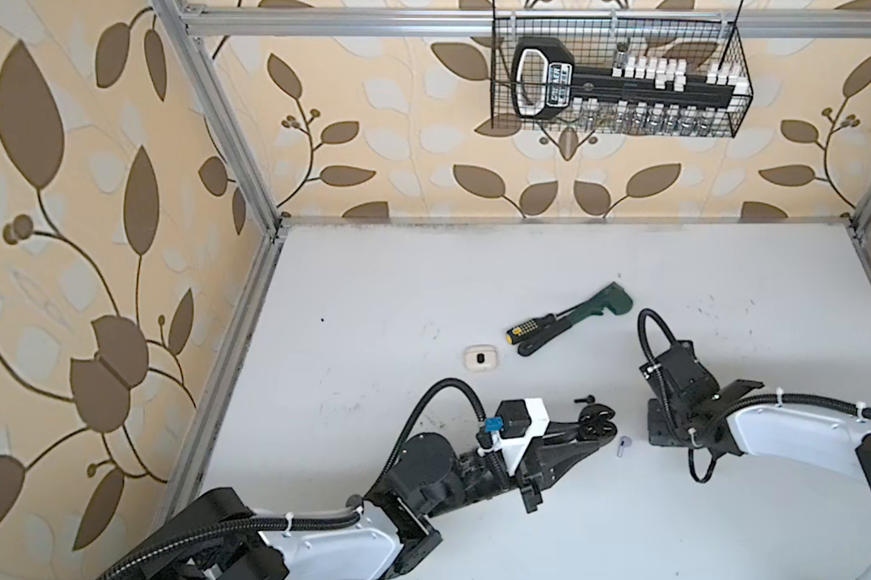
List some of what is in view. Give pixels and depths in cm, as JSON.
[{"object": "beige earbud charging case", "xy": [476, 358], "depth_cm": 100.4}, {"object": "black socket set holder", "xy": [547, 81], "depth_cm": 84.9}, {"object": "green rivet gun tool", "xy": [530, 335], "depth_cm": 104.1}]
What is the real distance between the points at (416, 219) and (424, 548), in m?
0.729
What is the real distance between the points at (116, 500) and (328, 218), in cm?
61.9
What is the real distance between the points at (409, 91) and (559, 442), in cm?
63.8
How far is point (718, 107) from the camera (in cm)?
86.8
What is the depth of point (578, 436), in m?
0.707
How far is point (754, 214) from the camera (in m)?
1.252
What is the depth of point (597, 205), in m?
1.229
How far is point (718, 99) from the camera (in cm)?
84.4
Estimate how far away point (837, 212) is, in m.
1.256
